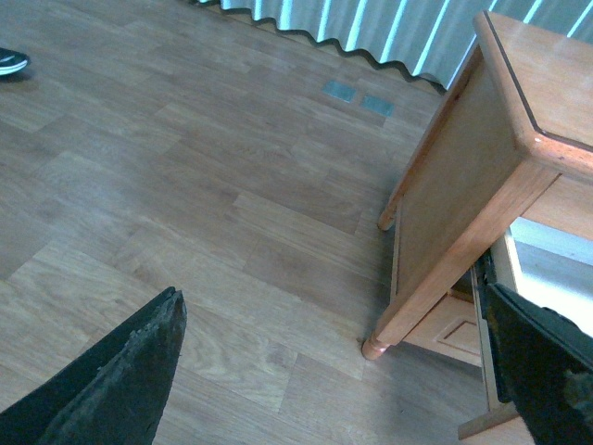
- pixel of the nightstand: column 482, row 185
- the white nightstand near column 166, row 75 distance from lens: no white nightstand in view
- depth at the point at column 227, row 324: 692 mm
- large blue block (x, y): not in this picture
